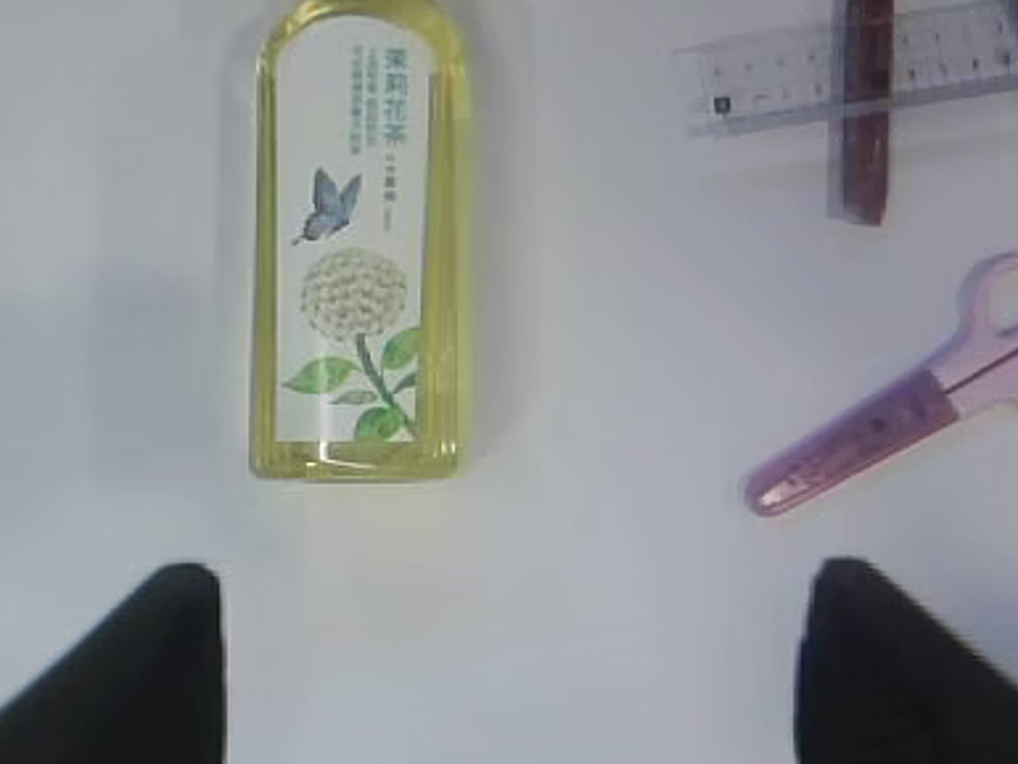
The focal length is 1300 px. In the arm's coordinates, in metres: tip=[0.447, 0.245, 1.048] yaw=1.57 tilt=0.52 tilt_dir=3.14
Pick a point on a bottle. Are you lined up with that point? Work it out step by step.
Bottle: at (360, 167)
Going straight down, the gripper lands at: (497, 553)
Gap right in the picture ≈ -0.039 m
Gap up in the picture ≈ 0.105 m
Picture right, in the arm's axes = (cos(yaw), sin(yaw)) = (cos(1.57), sin(1.57)) = (0.001, 1.000)
Picture up, in the arm's axes = (-sin(yaw), cos(yaw)) = (-1.000, 0.001)
Move = gap right × picture right + gap up × picture up = -0.039 × (0.001, 1.000) + 0.105 × (-1.000, 0.001) = (-0.105, -0.039) m
Target = tip + move = (0.447, 0.245) + (-0.105, -0.039) = (0.342, 0.206) m
Length of the move = √((-0.105)² + (-0.039)²) = 0.112 m
Lined up (within 0.02 m)? 0.112 ≥ 0.02, so no
